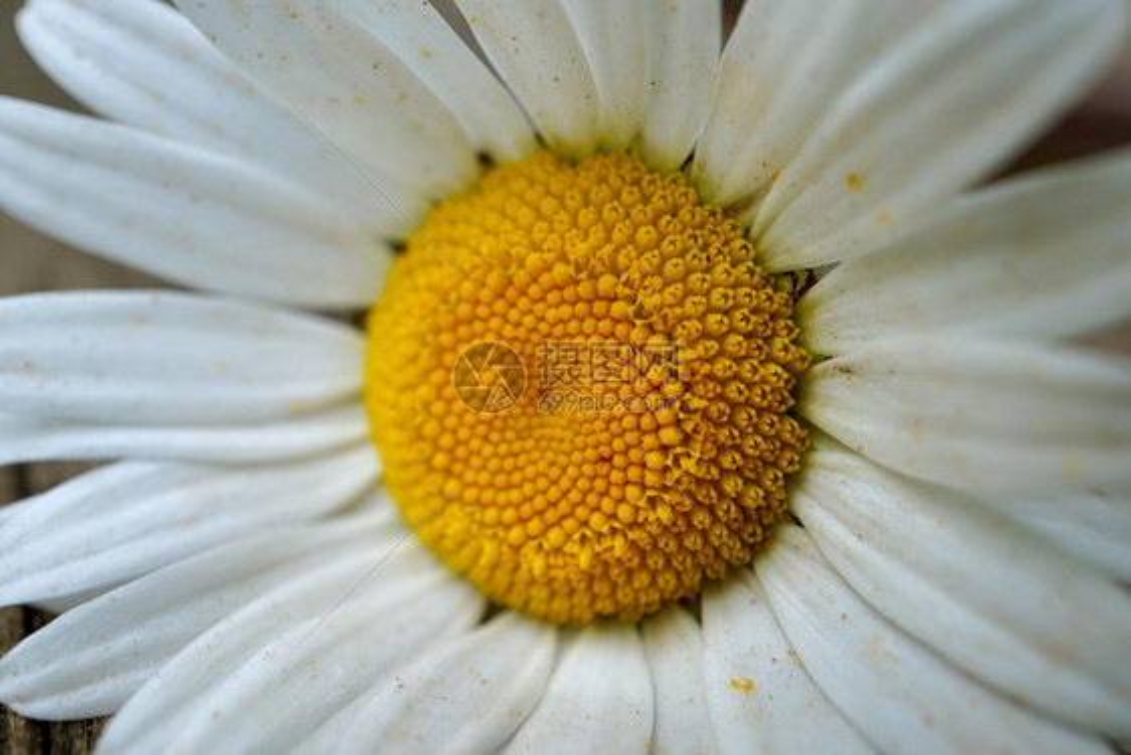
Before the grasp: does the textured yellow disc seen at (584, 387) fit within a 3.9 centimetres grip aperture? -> yep
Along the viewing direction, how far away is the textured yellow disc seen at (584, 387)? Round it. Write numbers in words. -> six centimetres
